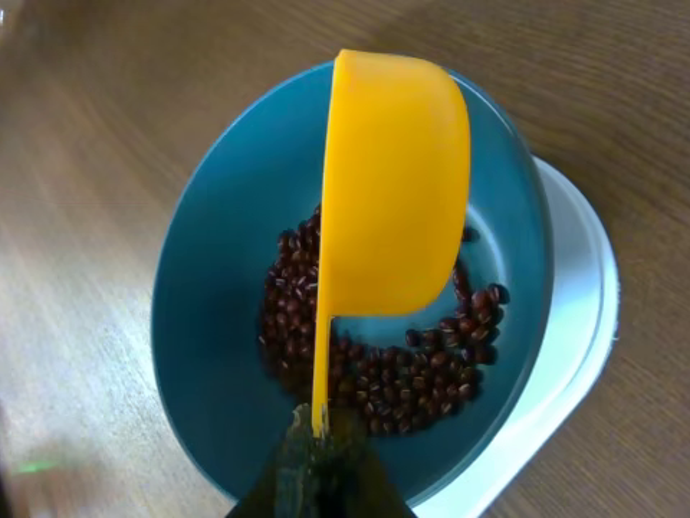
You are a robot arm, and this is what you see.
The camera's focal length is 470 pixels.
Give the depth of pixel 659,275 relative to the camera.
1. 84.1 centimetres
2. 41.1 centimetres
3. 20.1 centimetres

3

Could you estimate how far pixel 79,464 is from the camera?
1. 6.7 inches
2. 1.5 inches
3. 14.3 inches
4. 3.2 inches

3

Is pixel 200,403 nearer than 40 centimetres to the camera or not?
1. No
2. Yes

2

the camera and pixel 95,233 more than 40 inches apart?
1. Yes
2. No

2

